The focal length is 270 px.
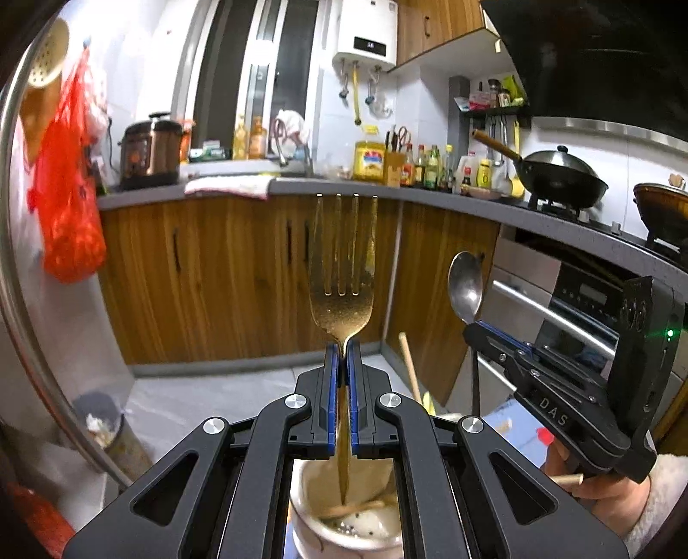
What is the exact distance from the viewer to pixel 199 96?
1.074 meters

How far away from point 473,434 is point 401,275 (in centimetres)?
101.1

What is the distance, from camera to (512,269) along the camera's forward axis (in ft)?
1.818

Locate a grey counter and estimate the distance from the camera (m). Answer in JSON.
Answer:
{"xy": [430, 196], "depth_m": 0.793}

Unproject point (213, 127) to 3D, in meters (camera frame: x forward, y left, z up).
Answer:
(1.180, 0.742, 0.890)

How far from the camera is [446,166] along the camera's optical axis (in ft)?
3.958

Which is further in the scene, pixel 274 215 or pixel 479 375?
pixel 274 215

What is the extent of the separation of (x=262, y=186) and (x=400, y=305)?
2.299ft

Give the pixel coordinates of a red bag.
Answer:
[65, 189]

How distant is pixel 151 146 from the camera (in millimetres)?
662

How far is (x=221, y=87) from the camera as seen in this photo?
1.105 m

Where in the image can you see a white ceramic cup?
[344, 531]

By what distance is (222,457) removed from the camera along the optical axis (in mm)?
57

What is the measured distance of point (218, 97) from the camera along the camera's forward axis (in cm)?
112.2

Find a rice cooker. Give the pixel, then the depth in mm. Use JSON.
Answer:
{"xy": [151, 148], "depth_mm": 667}

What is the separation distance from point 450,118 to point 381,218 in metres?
0.867

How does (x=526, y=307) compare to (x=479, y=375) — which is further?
(x=479, y=375)

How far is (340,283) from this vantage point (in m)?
0.139

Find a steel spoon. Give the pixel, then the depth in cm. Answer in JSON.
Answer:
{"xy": [465, 286], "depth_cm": 18.8}

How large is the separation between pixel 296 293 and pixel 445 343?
56.6 centimetres

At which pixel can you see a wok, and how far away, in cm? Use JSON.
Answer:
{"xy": [559, 174], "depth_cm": 52.2}

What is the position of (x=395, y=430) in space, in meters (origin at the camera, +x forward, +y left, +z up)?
(0.071, -0.015, -0.044)
